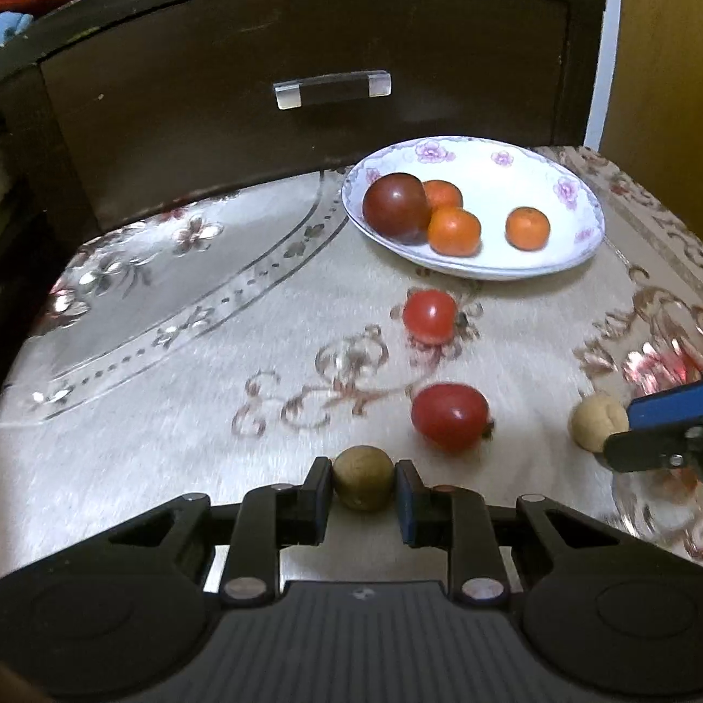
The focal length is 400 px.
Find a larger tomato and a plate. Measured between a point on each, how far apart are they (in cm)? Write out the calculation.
Larger tomato: pixel (395, 207), depth ≈ 22.1 cm
Plate: pixel (566, 177), depth ≈ 25.4 cm
Offset in the image plane ≈ 14.7 cm
Depth offset = 25.4 - 22.1 = 3.3 cm
Total distance = sqrt(offset in the image plane^2 + depth offset^2) = sqrt(14.7^2 + 3.3^2) = 15.1 cm
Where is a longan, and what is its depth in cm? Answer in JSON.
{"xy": [363, 477], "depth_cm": 13.8}
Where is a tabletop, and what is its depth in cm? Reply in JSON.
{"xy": [208, 410], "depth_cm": 19.2}
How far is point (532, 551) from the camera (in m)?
0.08
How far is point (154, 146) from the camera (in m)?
0.26
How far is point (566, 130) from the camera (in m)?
0.32
